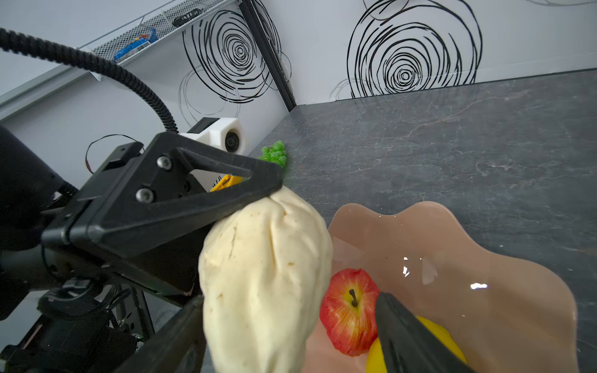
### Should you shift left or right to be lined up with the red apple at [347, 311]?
Right

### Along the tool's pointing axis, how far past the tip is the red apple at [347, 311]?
58 mm

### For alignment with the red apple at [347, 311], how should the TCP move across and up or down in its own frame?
Right: 52 mm and down: 93 mm

